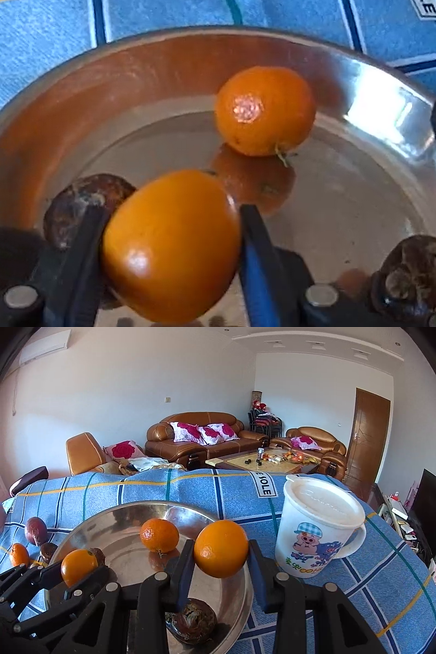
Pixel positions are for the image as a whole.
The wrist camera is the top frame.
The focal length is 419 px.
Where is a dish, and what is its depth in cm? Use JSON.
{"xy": [18, 137], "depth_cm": 17.2}
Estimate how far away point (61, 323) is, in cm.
6.9
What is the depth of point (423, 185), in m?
0.181
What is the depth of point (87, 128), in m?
0.200
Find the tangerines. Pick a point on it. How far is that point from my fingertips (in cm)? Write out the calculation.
Where the fingertips would meet: pixel (170, 221), depth ~ 13.1 cm
Tangerines: pixel (264, 111), depth ~ 18.2 cm
Ahead = object depth - fingertip depth = 18.2 - 13.1 = 5.1 cm
Right of the fingertips ~ 4.1 cm
Down from the fingertips ~ -3.5 cm
Straight-line distance = sqrt(ahead**2 + right**2 + down**2) = sqrt(5.1**2 + 4.1**2 + (-3.5)**2) = 7.4 cm
